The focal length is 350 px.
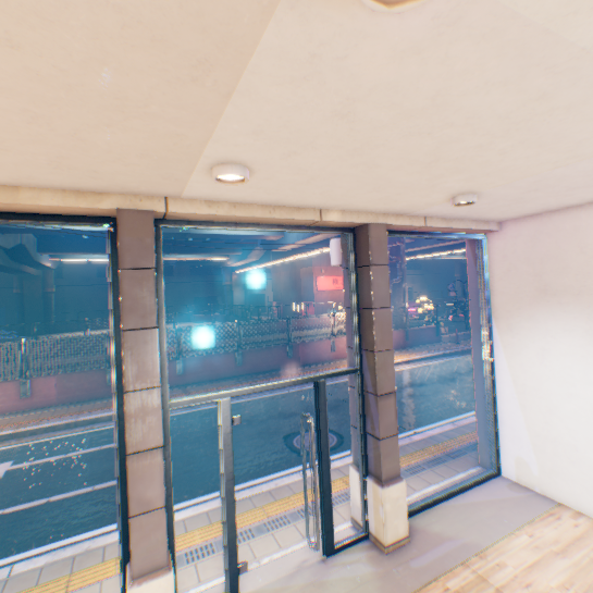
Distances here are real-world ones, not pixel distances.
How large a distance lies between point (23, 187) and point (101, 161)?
1.04 meters

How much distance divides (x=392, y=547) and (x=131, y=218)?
4998 mm

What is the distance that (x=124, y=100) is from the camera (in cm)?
176

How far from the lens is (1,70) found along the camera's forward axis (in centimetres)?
151

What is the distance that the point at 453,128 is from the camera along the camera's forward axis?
2166 millimetres

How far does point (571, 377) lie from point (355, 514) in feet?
12.2

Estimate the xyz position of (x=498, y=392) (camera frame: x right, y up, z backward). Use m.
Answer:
(3.55, -1.67, -5.97)

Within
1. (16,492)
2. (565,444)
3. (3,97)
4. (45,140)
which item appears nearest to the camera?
(3,97)

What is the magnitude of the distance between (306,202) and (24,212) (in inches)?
106

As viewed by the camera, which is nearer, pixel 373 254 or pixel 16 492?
pixel 373 254

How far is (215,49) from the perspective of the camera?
1.40m

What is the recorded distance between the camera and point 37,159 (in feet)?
8.12

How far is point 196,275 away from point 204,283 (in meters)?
1.68

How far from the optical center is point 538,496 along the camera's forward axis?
17.6 feet

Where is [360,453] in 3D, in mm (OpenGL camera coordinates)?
(899, -2151, -4849)

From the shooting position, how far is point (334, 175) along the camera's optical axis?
302cm

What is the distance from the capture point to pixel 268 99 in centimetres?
178

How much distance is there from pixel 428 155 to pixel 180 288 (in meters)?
56.2

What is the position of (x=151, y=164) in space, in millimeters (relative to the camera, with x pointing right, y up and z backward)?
(-1076, 991, -2635)

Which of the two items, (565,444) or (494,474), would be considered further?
(494,474)

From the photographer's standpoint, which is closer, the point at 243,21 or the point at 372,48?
the point at 243,21

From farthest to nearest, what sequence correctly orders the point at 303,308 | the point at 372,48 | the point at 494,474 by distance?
the point at 303,308
the point at 494,474
the point at 372,48

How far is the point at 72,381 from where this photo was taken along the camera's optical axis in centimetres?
1233
